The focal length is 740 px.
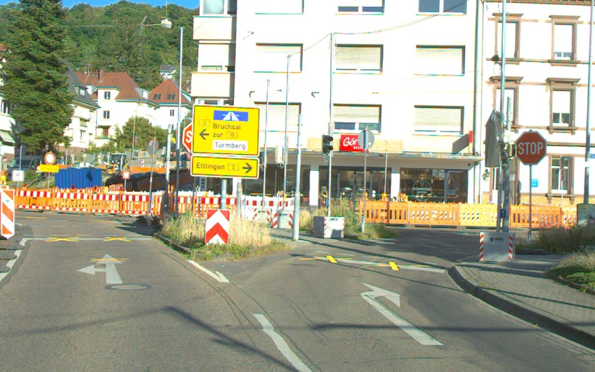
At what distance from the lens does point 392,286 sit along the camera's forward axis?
479 inches

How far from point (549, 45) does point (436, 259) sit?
80.6 ft

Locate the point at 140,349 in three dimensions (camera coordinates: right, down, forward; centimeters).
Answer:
(-155, 154, 735)

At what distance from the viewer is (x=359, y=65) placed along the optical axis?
3884cm

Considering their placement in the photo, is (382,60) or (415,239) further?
(382,60)

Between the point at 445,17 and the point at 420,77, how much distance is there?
126 inches

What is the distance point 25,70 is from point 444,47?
2150 inches

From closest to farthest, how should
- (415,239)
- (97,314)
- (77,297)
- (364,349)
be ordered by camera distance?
(364,349) → (97,314) → (77,297) → (415,239)

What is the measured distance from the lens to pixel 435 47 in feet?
126

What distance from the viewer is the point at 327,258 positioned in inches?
654

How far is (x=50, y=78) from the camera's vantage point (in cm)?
7885

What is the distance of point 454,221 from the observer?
32088mm

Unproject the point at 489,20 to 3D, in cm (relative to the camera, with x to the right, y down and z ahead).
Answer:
(989, -812, 3797)

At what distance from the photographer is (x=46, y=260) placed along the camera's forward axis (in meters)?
15.2

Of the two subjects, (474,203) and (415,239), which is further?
(474,203)

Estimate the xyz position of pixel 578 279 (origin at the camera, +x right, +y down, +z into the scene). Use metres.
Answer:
(4.54, 1.44, 11.98)

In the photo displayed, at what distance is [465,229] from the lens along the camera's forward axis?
3131 centimetres

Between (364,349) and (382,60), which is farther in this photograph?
(382,60)

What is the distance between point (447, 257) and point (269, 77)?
904 inches

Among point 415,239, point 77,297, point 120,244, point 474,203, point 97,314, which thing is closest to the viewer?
point 97,314

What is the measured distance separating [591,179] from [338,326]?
3289 centimetres

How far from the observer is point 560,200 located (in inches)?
1499

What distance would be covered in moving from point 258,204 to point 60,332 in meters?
27.2
